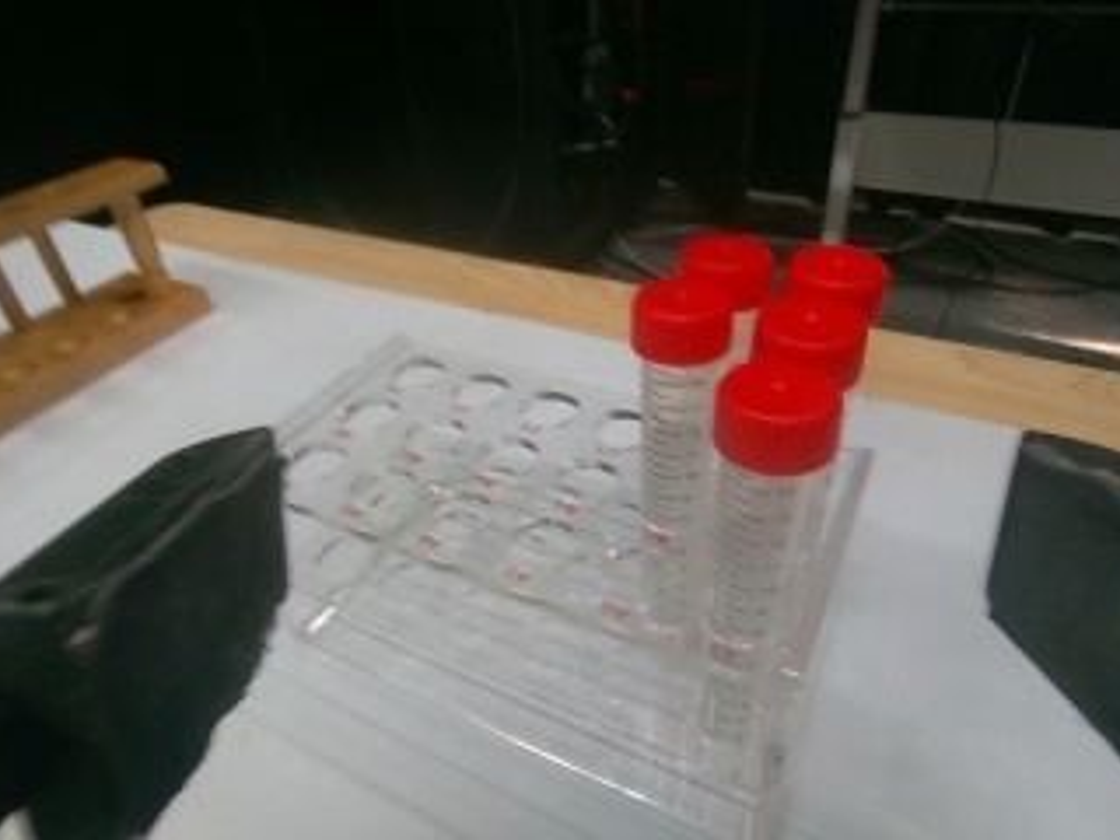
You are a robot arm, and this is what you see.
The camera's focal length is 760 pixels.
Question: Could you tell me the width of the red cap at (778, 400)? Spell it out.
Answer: two centimetres

